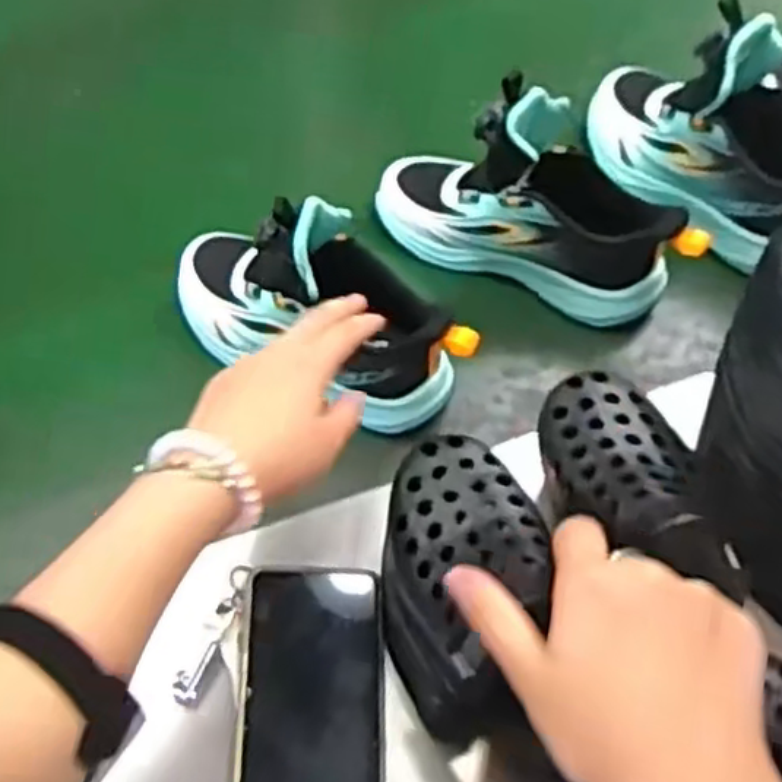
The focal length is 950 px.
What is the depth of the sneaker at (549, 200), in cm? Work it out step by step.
Opposite edges: (389, 165), (654, 309)
Real size across the line of sight ≈ 20.4 cm
Size in pixels = √((654 - 389)² + (309 - 165)²) = 302 px
Depth = focal length · real size / size in pixels = 950 · 20.4 / 302 = 64.2 cm
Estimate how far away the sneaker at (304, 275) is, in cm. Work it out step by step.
Opposite edges: (181, 254), (455, 381)
Real size across the line of sight ≈ 19.2 cm
Size in pixels = √((455 - 181)² + (381 - 254)²) = 302 px
Depth = focal length · real size / size in pixels = 950 · 19.2 / 302 = 60.4 cm
